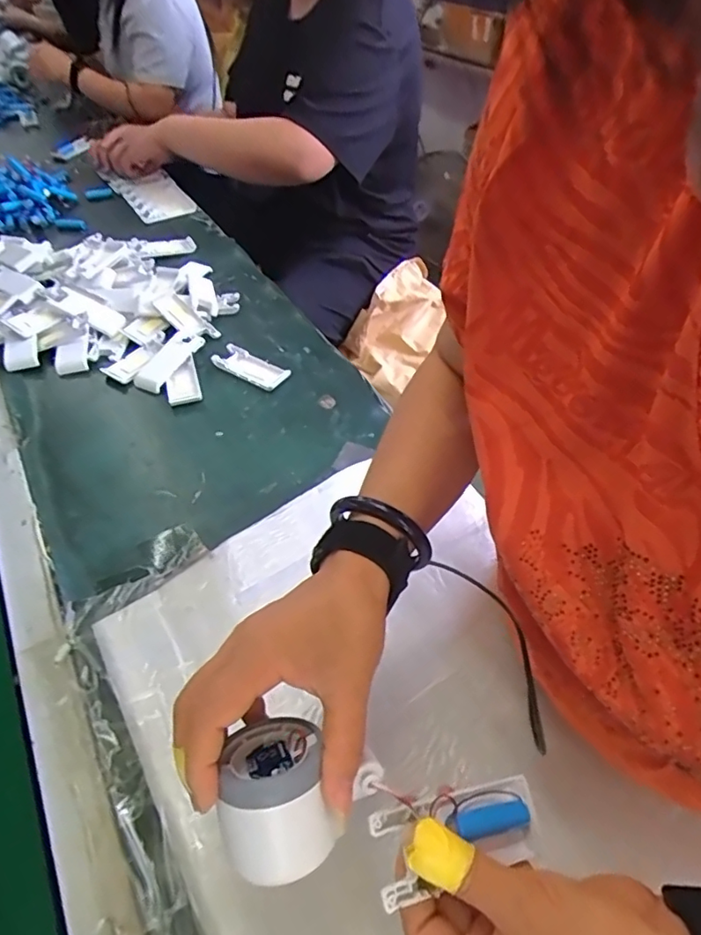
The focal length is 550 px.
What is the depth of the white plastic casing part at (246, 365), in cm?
72.0
